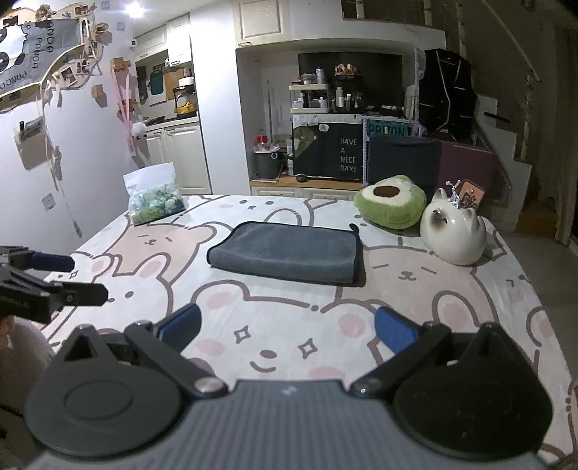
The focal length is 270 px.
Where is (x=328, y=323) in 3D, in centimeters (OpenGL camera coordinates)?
(6.1, -12.1, -40.4)

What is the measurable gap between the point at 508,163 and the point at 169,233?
2.482 m

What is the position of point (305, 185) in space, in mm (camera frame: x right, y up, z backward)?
(144, 535, -2336)

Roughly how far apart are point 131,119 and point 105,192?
0.390 meters

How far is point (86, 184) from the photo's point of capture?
0.915 metres

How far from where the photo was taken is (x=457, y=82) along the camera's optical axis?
1433mm

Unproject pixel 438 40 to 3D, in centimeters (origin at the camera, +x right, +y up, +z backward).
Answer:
(111.2, 152.6, -131.9)

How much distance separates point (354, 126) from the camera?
6.582ft

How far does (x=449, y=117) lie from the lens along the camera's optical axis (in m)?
1.603

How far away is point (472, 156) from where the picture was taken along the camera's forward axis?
1.548 metres

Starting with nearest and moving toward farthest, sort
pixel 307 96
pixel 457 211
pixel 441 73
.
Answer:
pixel 457 211 < pixel 441 73 < pixel 307 96

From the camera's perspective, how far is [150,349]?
7.0cm

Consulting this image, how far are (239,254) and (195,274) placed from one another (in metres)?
0.101

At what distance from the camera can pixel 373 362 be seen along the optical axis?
335 millimetres

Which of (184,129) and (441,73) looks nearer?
(441,73)

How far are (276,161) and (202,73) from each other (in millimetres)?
1105

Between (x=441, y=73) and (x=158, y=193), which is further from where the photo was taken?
(x=441, y=73)

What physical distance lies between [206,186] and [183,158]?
383mm

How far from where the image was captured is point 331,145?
2.159 m

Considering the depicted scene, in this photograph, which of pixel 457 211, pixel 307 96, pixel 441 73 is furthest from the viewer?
pixel 307 96

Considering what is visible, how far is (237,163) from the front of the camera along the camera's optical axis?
2387 mm

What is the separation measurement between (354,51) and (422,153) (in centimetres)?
150.5

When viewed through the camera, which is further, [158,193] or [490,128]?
[490,128]
